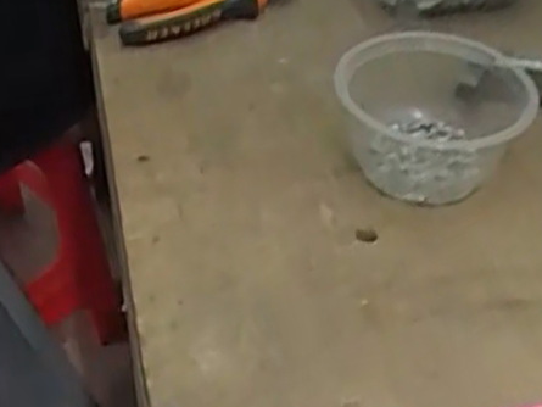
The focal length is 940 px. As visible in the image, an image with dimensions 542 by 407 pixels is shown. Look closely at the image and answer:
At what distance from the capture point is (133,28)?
0.667 metres

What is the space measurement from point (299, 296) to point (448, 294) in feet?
0.263

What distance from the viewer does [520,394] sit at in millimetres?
477

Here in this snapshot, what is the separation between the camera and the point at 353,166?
581mm

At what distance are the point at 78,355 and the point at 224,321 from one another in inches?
34.14

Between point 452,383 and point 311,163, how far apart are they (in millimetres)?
169

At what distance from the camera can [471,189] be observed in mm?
572

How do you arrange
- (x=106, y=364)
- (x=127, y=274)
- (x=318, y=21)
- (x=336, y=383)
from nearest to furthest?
(x=336, y=383) → (x=127, y=274) → (x=318, y=21) → (x=106, y=364)

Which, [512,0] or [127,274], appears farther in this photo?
[512,0]

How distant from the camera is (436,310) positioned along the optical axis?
19.91 inches

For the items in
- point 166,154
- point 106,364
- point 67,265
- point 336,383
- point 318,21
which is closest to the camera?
point 336,383

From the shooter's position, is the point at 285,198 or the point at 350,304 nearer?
the point at 350,304

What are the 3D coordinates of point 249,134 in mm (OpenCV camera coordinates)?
(-14, -45, 603)

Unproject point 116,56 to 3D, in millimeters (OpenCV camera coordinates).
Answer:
(-111, -105, 660)

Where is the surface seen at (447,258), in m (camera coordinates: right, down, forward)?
(0.097, 0.030, 0.529)

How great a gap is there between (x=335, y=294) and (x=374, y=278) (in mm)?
24

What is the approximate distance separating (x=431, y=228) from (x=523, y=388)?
0.360 feet

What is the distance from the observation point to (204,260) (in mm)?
516

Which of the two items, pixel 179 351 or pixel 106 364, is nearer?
pixel 179 351

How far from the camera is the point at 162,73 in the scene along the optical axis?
0.656 m

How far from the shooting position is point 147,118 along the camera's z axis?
0.608 metres

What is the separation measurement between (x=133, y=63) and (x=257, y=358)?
0.891ft

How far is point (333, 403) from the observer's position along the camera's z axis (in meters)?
0.464
